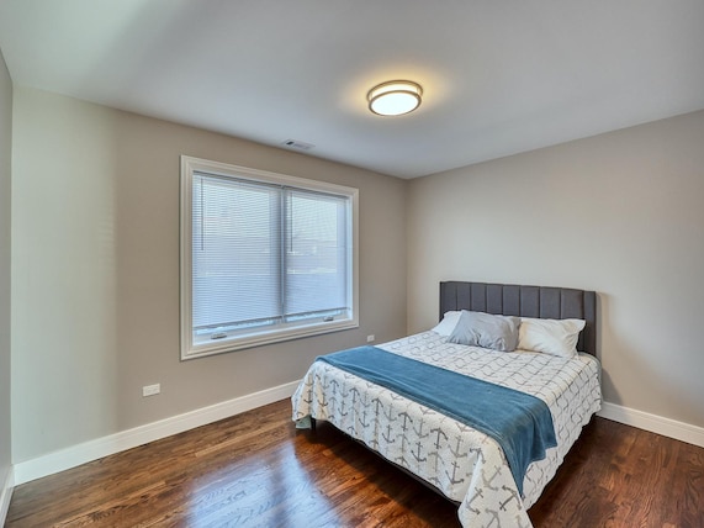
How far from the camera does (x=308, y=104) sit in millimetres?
2314

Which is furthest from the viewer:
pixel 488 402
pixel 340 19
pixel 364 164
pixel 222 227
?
pixel 364 164

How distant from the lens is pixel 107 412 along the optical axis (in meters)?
2.26

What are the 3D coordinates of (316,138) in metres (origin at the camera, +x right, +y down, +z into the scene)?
(-0.34, -1.17, 2.98)

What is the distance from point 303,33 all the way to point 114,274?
6.83 ft

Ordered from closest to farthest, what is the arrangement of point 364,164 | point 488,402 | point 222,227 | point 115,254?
point 488,402 < point 115,254 < point 222,227 < point 364,164

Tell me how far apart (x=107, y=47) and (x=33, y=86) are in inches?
32.3

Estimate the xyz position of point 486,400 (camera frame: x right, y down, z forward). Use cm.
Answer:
(80, 82, 196)

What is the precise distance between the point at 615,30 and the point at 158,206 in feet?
10.1

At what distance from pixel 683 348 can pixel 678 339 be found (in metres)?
0.07

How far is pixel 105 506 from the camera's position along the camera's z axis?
70.1 inches

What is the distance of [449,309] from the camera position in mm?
3989

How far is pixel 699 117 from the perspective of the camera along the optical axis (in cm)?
257

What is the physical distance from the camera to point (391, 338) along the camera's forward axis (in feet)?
14.4

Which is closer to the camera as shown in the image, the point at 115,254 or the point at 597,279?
the point at 115,254

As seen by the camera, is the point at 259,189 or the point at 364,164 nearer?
the point at 259,189

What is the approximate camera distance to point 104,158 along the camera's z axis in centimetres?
225

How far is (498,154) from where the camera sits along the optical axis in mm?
3531

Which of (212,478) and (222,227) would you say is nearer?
(212,478)

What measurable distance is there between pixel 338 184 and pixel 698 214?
121 inches

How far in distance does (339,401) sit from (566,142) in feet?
10.4

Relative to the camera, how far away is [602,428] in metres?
2.82

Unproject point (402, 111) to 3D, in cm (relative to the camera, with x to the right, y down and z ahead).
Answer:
(35, -109, 230)
